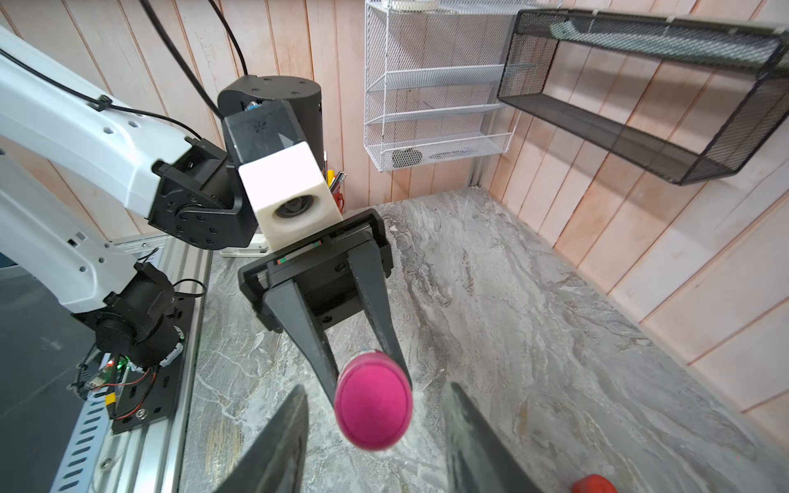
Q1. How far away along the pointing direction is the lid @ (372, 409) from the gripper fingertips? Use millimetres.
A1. 8 millimetres

